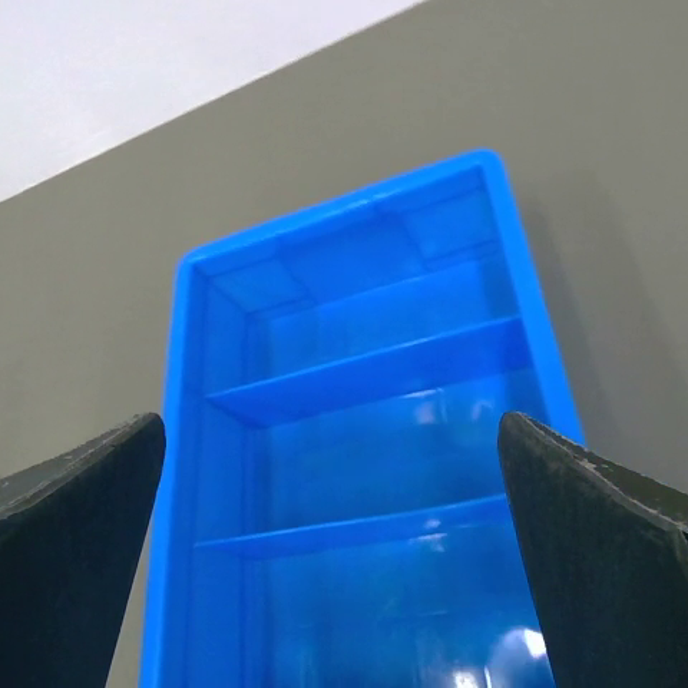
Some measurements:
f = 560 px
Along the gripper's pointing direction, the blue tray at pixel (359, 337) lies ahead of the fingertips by 165 mm.
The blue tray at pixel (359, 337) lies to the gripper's right.
